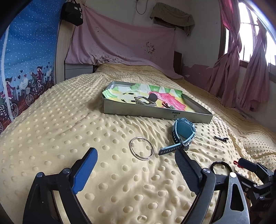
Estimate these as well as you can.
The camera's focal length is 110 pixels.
From the point at [158, 75], how far is the grey tray @ [155, 114], in centimetres? Answer: 103.6
Give an estimate of the distance between the point at [187, 39] and the point at [196, 41]. Answer in centimetres. Answer: 29.6
Which is more close to camera, the grey tray @ [155, 114] or the point at [196, 41]? Answer: grey tray @ [155, 114]
